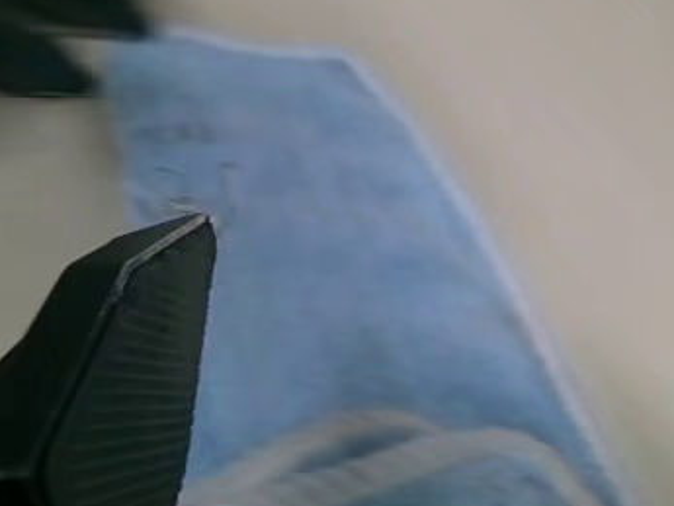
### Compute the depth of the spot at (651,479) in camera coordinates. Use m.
0.209 m

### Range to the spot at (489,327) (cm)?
23.9 cm

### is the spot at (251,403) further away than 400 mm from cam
no

